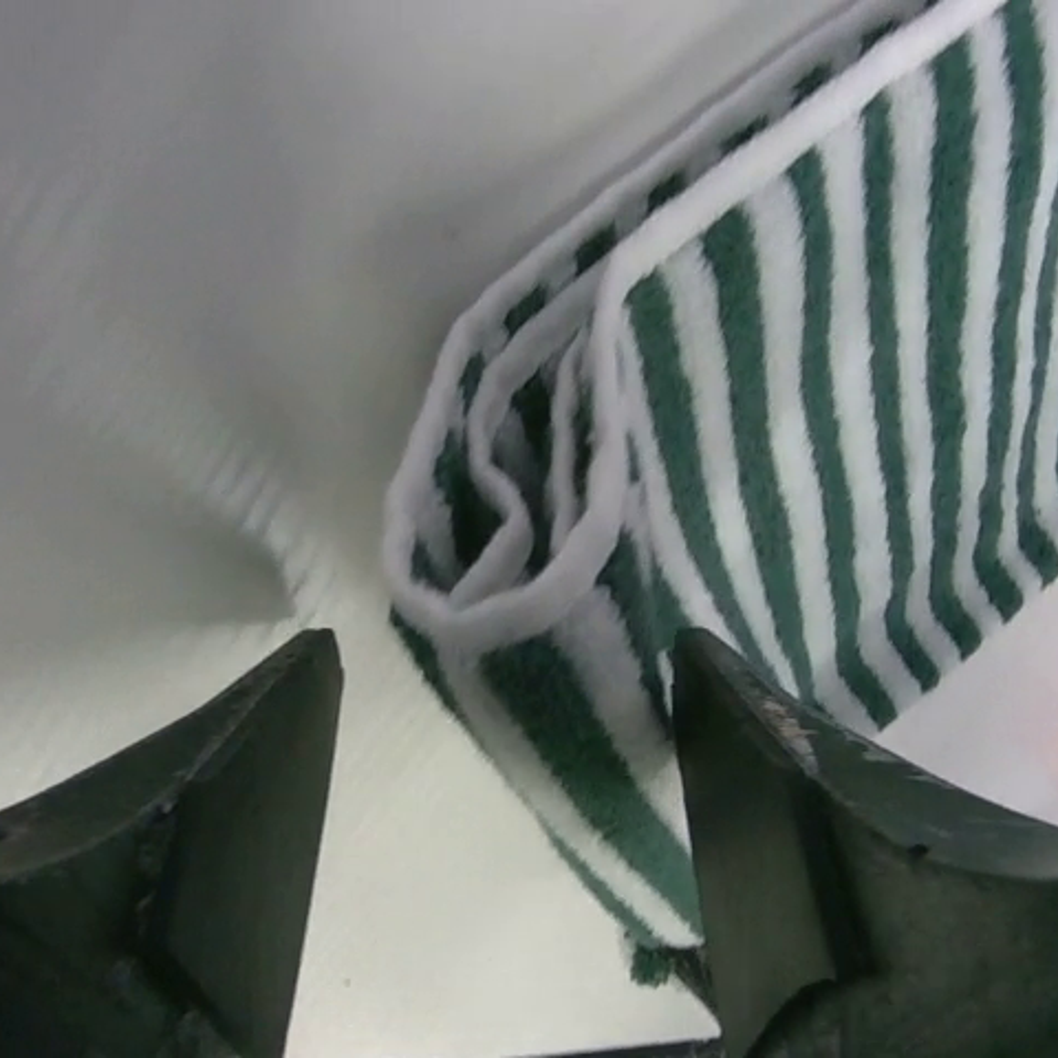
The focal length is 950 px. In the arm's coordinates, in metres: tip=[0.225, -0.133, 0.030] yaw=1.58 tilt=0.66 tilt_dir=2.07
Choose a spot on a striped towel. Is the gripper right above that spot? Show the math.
Striped towel: at (867, 353)
Going straight down, the gripper lands at: (422, 574)
Gap right in the image ~ 0.093 m
Gap up in the image ~ 0.023 m
Image right, in the arm's axes = (cos(yaw), sin(yaw)) = (cos(1.58), sin(1.58)) = (-0.009, 1.000)
Image up, in the arm's axes = (-sin(yaw), cos(yaw)) = (-1.000, -0.009)
Move = gap right * image right + gap up * image up = 0.093 * (-0.009, 1.000) + 0.023 * (-1.000, -0.009) = (-0.024, 0.093) m
Target = tip + move = (0.225, -0.133) + (-0.024, 0.093) = (0.201, -0.040) m
Length of the move = sqrt((-0.024)**2 + 0.093**2) = 0.096 m
Lined up (within 0.02 m)? 0.096 >= 0.02, so no
